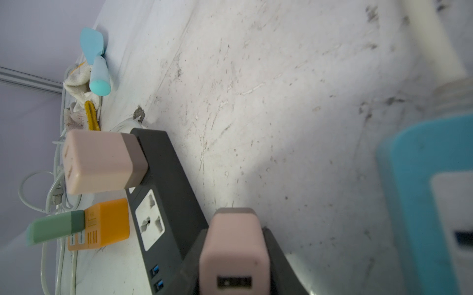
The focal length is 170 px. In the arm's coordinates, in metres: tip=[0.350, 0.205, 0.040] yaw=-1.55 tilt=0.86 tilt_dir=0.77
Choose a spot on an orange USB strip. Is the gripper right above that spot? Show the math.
Orange USB strip: pixel (107, 223)
Going straight down, the gripper lands at: (253, 225)
Error right in the picture ≈ -0.188 m
Error up in the picture ≈ -0.027 m
Picture right, in the arm's axes = (cos(yaw), sin(yaw)) = (cos(-1.55), sin(-1.55)) = (0.021, -1.000)
Picture up, in the arm's axes = (-sin(yaw), cos(yaw)) = (1.000, 0.021)
Move = error right × picture right + error up × picture up = -0.188 × (0.021, -1.000) + (-0.027) × (1.000, 0.021) = (-0.031, 0.187) m
Target = tip + move = (0.350, 0.205) + (-0.031, 0.187) = (0.319, 0.392) m
Length of the move = √((-0.031)² + 0.187²) = 0.190 m
Lined up (within 0.02 m)? 0.190 ≥ 0.02, so no
